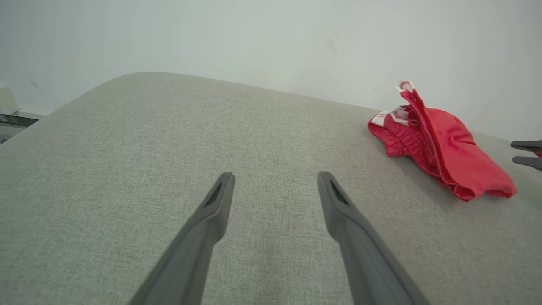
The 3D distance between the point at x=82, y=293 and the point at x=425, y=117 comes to 336 millimetres.
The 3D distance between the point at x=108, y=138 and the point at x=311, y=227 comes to 236 millimetres.
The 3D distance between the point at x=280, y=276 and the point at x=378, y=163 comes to 185 millimetres.
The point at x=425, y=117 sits 233 millimetres from the camera.
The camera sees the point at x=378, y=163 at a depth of 260 millimetres.
